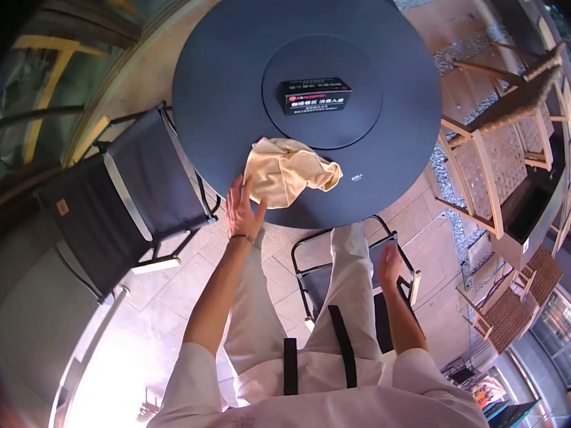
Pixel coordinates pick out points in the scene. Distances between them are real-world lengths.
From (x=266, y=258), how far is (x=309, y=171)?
2.559ft

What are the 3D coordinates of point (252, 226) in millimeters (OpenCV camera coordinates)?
(-76, 29, 496)

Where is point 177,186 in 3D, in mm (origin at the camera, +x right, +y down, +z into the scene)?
(-398, -104, 735)

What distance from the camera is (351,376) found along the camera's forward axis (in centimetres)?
38.0

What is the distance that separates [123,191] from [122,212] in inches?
3.35

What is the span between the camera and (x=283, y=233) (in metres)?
1.165

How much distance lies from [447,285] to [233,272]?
1.966 m

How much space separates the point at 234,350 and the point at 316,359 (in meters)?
0.195

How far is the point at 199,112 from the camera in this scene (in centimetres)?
87.8

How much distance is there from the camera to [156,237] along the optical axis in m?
0.816

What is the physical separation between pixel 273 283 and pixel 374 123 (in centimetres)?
104.6

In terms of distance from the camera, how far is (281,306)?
131.1 centimetres

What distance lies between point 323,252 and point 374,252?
37.0 centimetres

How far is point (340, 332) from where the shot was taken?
484mm

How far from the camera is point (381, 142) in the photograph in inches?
21.54

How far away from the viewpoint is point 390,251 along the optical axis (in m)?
0.590

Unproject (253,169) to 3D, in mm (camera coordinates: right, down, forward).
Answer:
(-82, -112, 540)

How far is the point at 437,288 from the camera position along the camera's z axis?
4.916 feet
